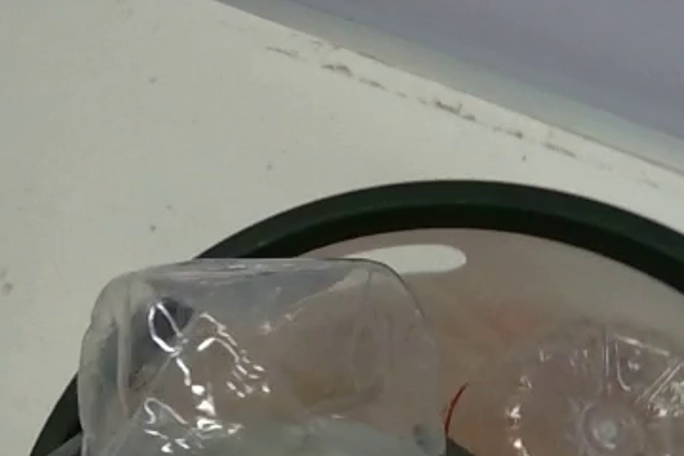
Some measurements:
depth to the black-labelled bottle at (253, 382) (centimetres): 12
